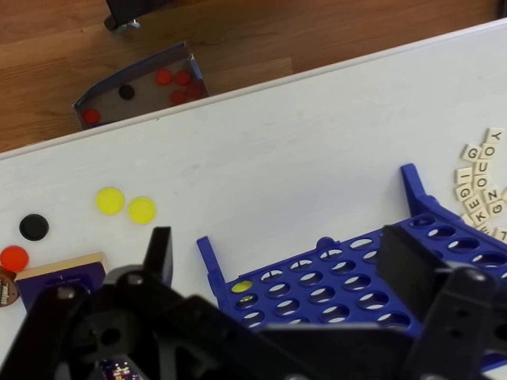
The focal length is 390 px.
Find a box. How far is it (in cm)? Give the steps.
Pixel: (110, 108)
Edge pixels: (73, 106), (199, 68)
Size in pixels = √((199 - 73)² + (106 - 68)²) = 132 px
Physical size ≈ 27.1 cm
Depth = focal length · physical size / size in pixels = 390 · 27.1 / 132 = 80.1 cm
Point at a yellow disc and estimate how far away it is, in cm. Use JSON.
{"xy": [242, 286], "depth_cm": 42.8}
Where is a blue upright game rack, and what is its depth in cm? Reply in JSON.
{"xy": [325, 290], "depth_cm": 36.5}
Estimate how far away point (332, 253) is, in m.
0.427
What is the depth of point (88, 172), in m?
0.446
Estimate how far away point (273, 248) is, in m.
0.488
